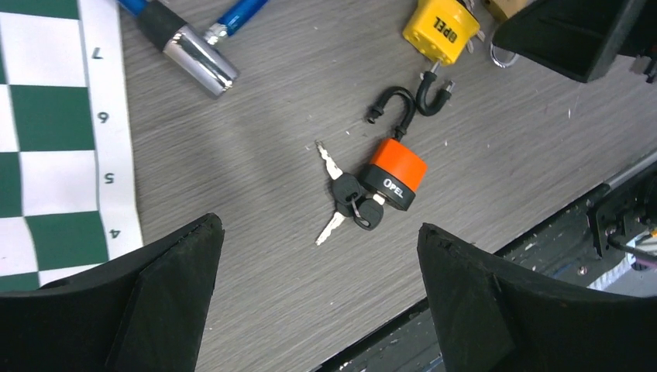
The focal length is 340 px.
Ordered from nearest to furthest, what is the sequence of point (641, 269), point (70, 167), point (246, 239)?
point (70, 167)
point (246, 239)
point (641, 269)

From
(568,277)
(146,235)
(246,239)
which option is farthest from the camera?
(568,277)

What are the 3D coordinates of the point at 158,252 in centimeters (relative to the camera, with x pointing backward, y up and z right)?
(-9.9, -1.9, -5.0)

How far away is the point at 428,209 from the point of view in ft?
0.986

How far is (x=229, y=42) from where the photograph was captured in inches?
8.70

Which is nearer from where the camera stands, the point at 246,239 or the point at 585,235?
the point at 246,239

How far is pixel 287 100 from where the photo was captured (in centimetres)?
24.0

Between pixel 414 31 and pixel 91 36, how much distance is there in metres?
0.211

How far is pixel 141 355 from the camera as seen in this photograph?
3.09 inches

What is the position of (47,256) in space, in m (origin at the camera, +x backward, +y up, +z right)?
(-0.202, -0.042, -0.171)

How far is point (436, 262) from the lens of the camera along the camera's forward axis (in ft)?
0.394

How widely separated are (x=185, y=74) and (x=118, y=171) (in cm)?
7.4

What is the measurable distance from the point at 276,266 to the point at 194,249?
149 millimetres

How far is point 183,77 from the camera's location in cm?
21.4

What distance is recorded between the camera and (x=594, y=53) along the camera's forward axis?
0.188 meters

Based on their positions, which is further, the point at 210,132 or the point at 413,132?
the point at 413,132

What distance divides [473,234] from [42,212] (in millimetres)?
338

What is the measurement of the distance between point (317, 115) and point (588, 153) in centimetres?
31.9

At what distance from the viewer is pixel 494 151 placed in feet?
1.041

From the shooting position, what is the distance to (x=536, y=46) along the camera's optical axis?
21.7cm

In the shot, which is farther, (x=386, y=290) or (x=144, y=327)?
(x=386, y=290)

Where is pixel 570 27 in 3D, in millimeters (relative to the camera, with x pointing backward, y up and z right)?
(-197, 95, 144)

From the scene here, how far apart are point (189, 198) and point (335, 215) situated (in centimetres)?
10.9
